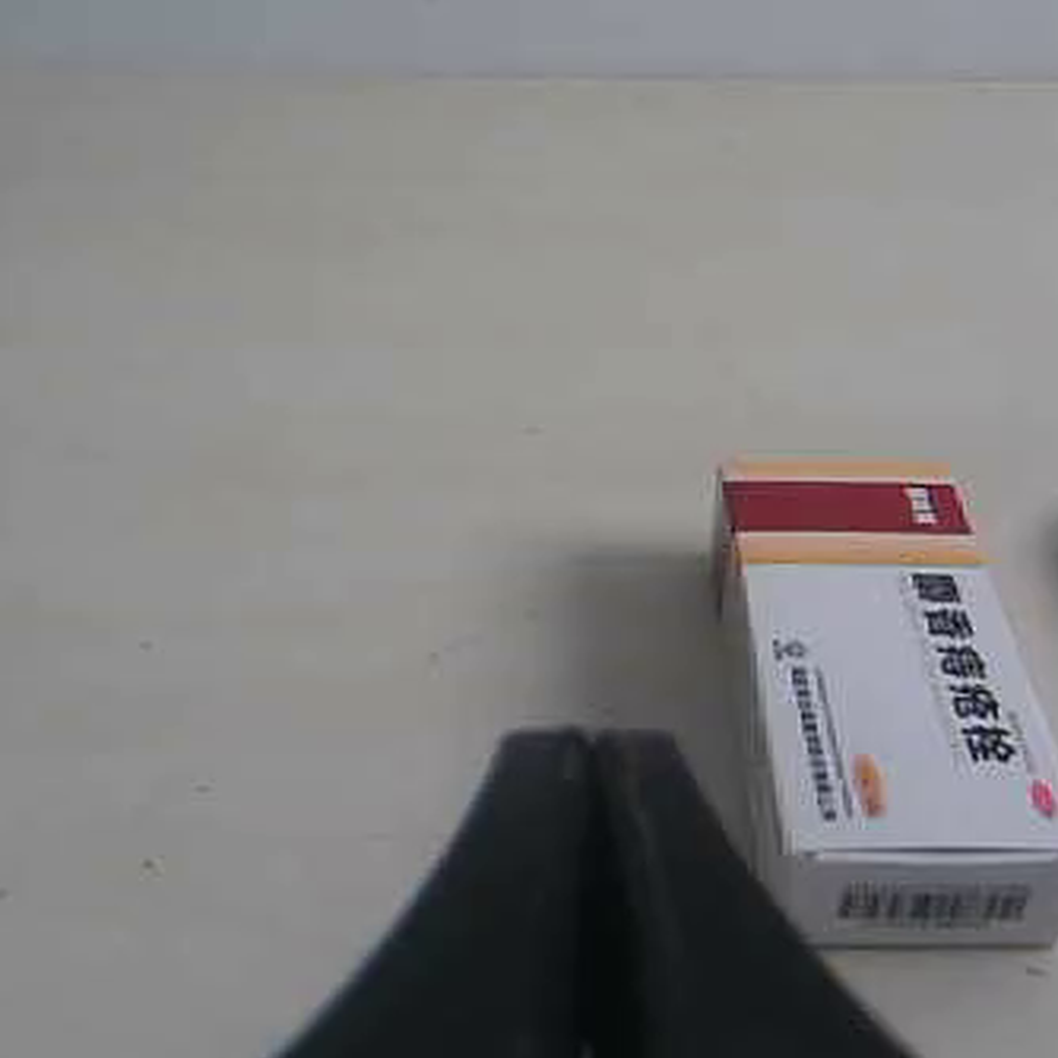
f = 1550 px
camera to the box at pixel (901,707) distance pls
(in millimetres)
329 millimetres.
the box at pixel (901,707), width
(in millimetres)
61 millimetres.
